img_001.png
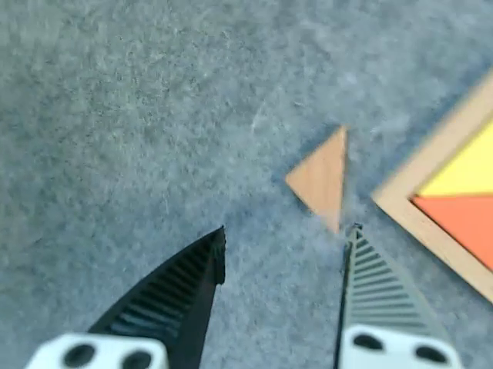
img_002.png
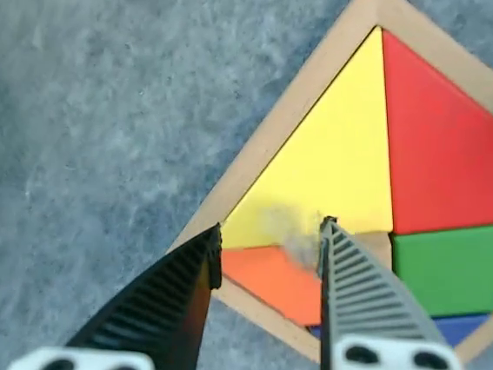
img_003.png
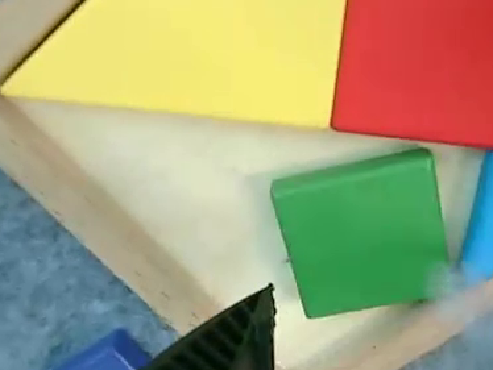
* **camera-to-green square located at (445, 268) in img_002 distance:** 141 mm
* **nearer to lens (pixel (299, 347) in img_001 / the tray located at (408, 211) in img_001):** The tray located at (408, 211) in img_001
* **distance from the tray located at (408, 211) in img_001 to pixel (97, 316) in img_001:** 169 mm
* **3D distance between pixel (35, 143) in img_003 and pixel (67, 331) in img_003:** 53 mm
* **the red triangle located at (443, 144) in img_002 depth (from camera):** 128 mm
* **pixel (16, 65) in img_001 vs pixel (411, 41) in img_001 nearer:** Pixel (411, 41) in img_001
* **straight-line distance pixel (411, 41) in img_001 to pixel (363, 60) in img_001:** 18 mm
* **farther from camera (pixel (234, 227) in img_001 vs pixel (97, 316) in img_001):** Pixel (97, 316) in img_001
